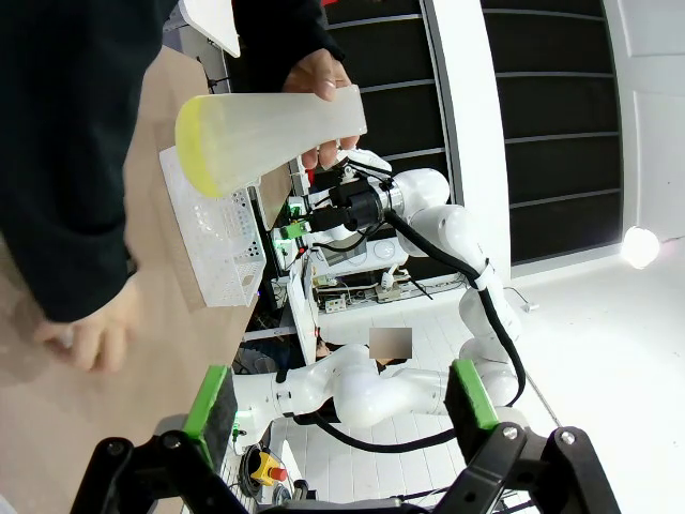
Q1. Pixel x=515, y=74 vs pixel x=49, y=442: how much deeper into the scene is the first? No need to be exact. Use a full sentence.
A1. Behind pixel x=49, y=442, at a greater camera distance, sits pixel x=515, y=74, by 3.8 m.

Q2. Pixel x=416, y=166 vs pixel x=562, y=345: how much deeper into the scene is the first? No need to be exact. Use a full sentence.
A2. Behind pixel x=562, y=345, at a greater camera distance, sits pixel x=416, y=166, by 1.0 m.

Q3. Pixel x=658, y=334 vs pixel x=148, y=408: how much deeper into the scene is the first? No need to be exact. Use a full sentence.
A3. Behind pixel x=148, y=408, at a greater camera distance, sits pixel x=658, y=334, by 2.9 m.

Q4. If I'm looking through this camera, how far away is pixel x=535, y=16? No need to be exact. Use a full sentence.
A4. Relative to the camera, pixel x=535, y=16 sits at a depth of 3.7 m.

